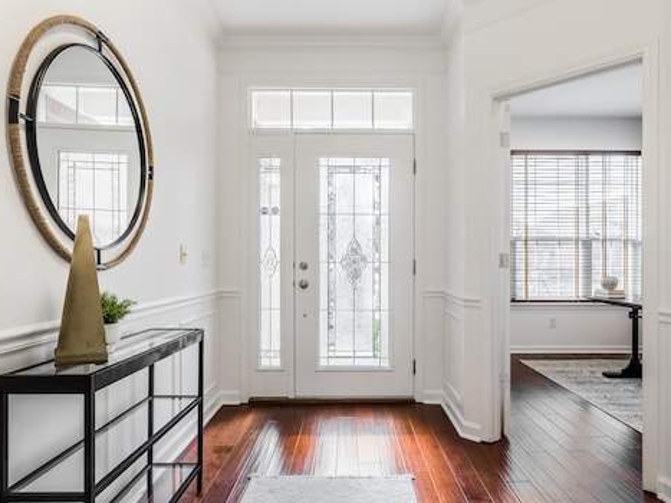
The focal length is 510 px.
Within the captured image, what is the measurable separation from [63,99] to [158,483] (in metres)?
1.86

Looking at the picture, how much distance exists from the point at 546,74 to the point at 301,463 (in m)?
2.57

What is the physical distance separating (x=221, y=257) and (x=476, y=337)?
6.59 feet

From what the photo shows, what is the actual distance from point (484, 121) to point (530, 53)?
456 mm

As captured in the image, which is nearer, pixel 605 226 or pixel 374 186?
pixel 374 186

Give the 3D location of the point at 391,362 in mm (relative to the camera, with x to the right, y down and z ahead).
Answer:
(446, 879, 3975)

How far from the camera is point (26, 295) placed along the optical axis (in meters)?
1.65

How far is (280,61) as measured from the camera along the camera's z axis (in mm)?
4018

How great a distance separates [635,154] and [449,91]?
325 cm

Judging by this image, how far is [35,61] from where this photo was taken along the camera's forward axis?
1682mm

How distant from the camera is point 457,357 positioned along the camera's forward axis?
11.4 ft

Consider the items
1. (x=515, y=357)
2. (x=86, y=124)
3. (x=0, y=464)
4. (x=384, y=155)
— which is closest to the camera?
(x=0, y=464)

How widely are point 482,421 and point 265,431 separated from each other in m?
1.40

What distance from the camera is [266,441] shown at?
10.4ft

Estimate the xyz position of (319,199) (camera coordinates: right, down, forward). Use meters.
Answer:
(-0.12, -0.41, 4.01)

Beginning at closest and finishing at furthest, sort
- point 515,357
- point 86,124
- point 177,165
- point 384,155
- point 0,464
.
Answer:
point 0,464 < point 86,124 < point 177,165 < point 384,155 < point 515,357

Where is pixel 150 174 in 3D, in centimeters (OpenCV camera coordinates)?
(-90, -38, 257)

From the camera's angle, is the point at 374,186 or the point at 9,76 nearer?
the point at 9,76

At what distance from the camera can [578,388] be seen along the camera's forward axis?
427 centimetres

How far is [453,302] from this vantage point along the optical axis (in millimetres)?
3603

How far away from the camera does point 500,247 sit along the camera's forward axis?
314 cm

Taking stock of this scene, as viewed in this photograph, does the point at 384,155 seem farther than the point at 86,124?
Yes

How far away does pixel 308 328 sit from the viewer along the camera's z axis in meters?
3.99
